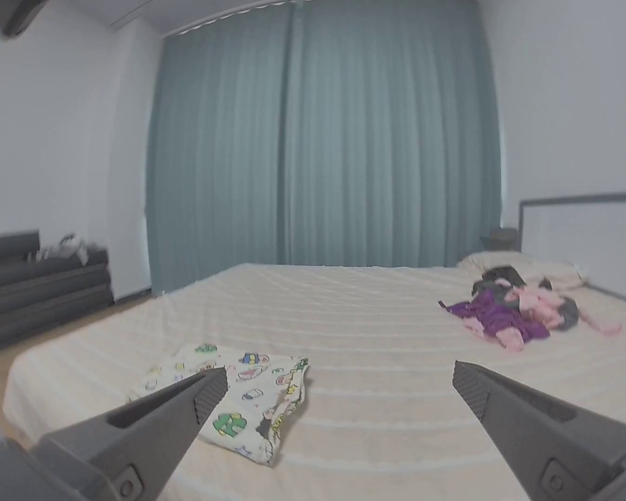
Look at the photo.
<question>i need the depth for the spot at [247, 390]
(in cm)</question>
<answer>That's 37.1 cm.</answer>
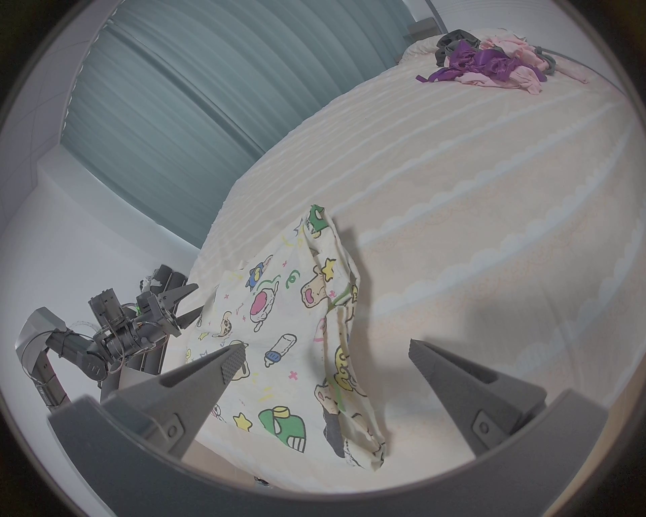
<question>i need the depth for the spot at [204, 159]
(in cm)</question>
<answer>That's 126.6 cm.</answer>
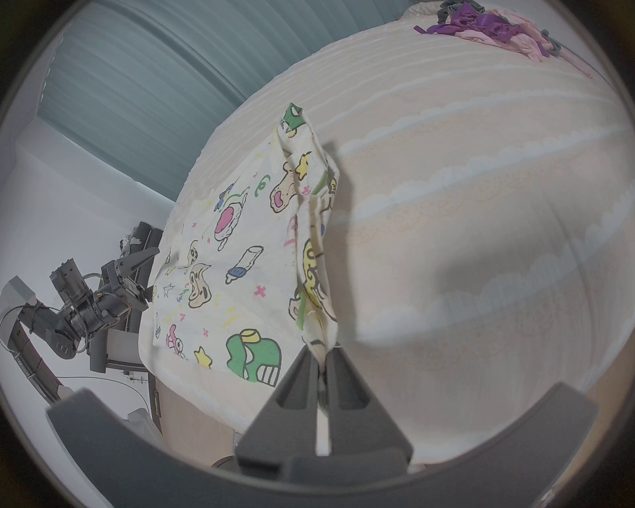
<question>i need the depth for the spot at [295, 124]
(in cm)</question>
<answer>That's 11.8 cm.</answer>
